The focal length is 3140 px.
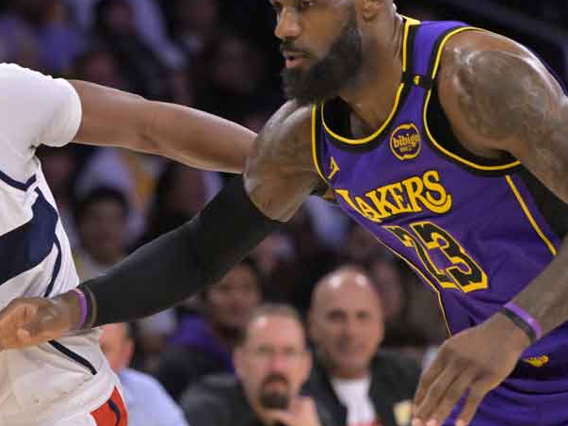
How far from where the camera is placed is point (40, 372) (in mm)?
8023

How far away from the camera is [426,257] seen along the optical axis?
7595 millimetres

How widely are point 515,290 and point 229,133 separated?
4.35 ft

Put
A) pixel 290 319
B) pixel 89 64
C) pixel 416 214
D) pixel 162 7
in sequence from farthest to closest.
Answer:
pixel 162 7, pixel 89 64, pixel 290 319, pixel 416 214

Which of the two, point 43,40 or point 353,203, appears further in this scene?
point 43,40

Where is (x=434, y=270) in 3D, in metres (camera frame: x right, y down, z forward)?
(0.37, 0.14, 7.62)

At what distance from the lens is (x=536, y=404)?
24.5 ft

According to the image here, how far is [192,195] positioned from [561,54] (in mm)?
6383

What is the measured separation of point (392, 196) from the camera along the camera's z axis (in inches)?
289

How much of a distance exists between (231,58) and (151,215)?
8.42ft

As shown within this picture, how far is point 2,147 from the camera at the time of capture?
7964mm

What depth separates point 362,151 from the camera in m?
7.41

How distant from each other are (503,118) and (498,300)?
0.78 m

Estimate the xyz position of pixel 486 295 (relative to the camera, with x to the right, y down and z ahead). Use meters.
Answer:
(0.48, 0.20, 7.47)

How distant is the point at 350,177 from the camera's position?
24.7 feet

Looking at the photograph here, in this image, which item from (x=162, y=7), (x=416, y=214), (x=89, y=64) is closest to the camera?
(x=416, y=214)

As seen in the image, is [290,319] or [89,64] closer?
[290,319]

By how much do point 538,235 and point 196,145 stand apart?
1516 millimetres

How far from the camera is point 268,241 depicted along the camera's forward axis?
61.6ft

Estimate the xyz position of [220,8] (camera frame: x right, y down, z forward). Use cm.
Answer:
(-45, -146, 2253)

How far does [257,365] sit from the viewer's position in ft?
42.9

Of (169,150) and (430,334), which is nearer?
(169,150)

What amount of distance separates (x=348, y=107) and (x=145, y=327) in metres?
9.47
